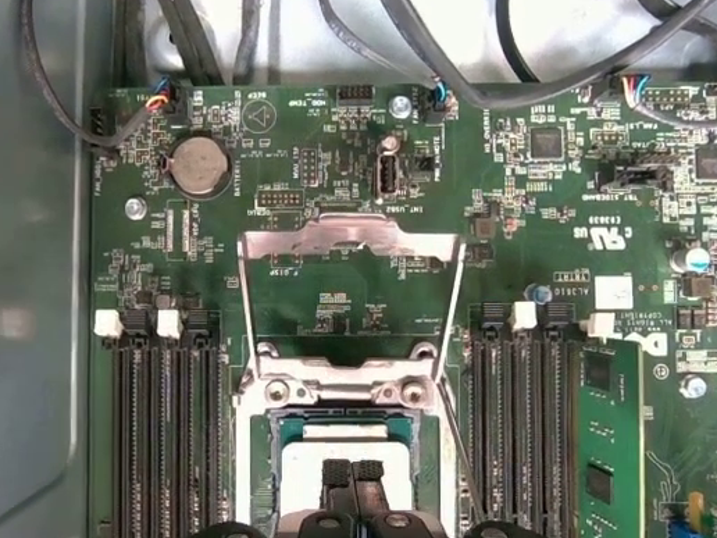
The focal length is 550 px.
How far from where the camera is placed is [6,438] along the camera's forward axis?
0.14 metres

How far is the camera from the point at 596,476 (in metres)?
0.18

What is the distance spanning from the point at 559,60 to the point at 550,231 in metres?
0.07

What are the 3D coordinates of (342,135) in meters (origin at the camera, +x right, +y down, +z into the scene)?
(-0.006, -0.047, 0.197)

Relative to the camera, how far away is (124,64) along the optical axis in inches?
8.16

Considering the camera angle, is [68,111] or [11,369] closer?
[11,369]

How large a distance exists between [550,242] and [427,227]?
0.144 ft

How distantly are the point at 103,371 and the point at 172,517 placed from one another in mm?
56

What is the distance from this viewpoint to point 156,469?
0.19 meters

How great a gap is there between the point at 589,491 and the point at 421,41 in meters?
0.15

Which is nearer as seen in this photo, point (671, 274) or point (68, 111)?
point (68, 111)

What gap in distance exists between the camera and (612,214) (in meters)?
0.20

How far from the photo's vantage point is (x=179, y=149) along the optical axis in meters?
0.19

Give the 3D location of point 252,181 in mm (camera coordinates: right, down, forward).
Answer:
(-38, -31, 194)

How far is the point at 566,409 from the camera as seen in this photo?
0.630 ft

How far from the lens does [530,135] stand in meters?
0.20

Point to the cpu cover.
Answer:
[348, 238]

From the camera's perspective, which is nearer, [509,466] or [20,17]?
[20,17]
